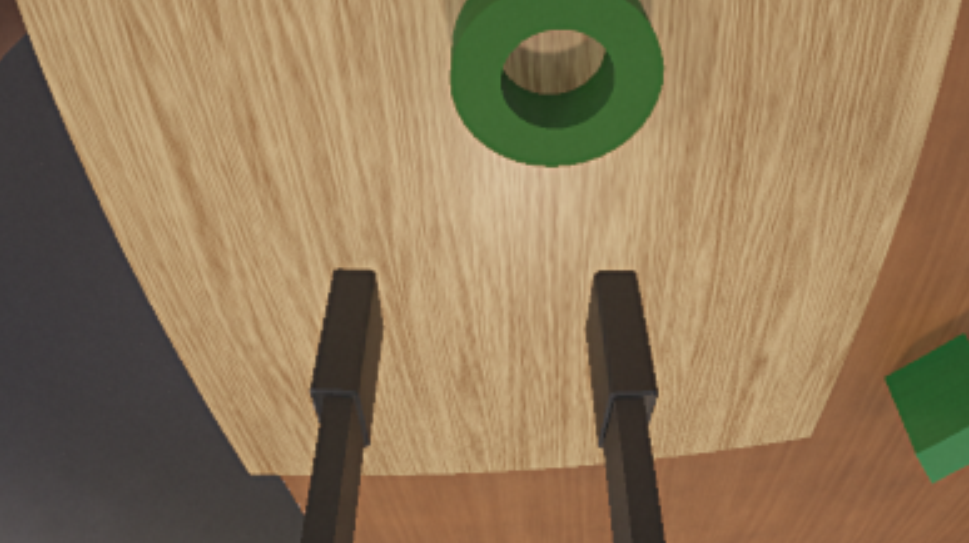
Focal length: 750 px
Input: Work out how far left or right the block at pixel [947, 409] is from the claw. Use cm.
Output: 22.1 cm right
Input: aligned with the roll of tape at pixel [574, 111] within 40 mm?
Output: yes
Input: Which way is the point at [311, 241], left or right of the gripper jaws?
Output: left
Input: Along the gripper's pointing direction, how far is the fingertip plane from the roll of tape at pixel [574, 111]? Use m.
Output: 0.084 m
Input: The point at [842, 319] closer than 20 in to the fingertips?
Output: yes
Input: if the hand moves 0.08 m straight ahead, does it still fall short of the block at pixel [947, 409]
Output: no
